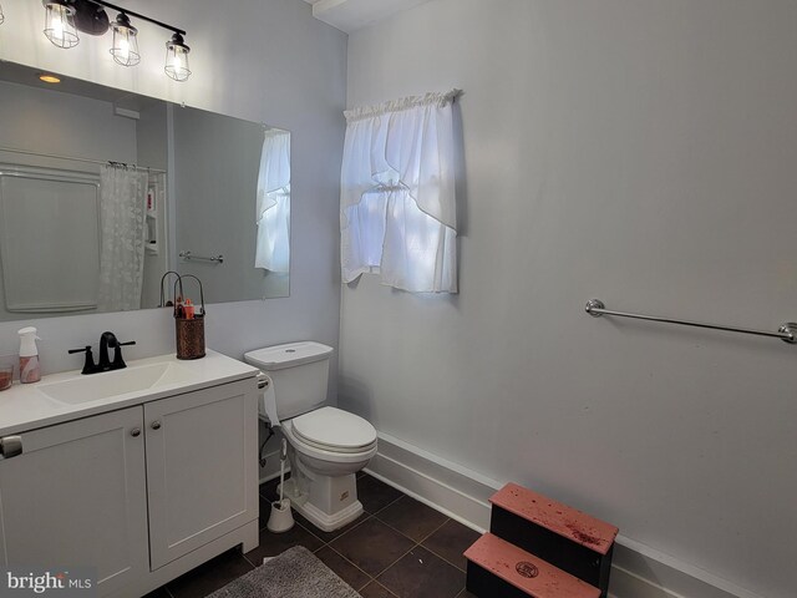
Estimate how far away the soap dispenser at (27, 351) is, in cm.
145.6
